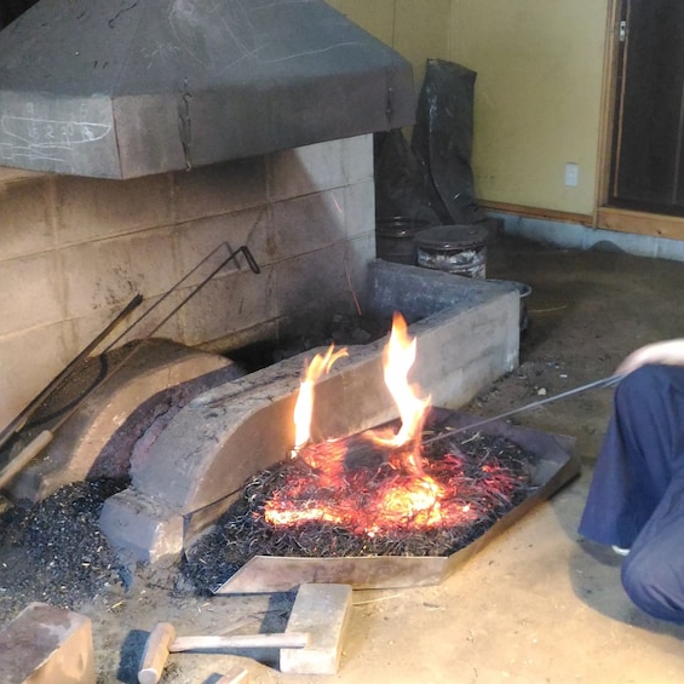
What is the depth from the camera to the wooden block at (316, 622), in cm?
234.8
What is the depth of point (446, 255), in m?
4.285
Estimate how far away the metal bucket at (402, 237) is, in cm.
509.8
